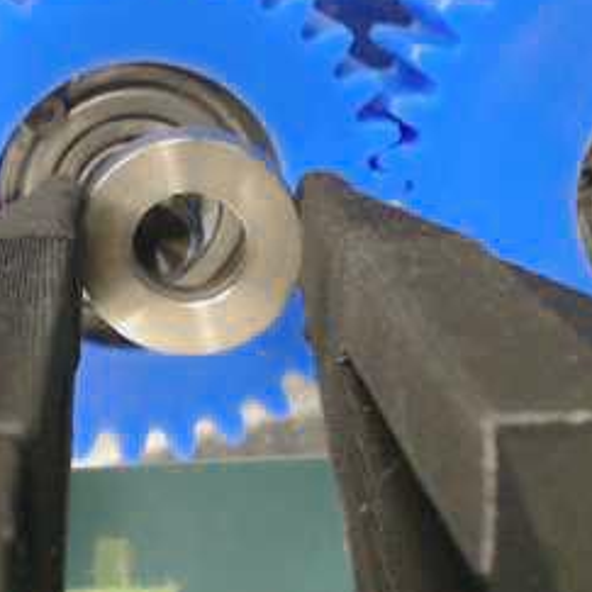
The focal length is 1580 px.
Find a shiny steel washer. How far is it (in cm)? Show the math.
Position in the image: (188, 162)
Edges: (193, 130), (193, 354)
Size in the image = 354 − 130 = 224 px
True size ≈ 2.3 cm
Distance from the camera = focal length × true size / size in the image = 1580 × 2.3 / 224 = 16.2 cm
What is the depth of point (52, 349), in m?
0.115
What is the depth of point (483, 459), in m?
0.094
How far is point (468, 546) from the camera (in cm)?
10.1
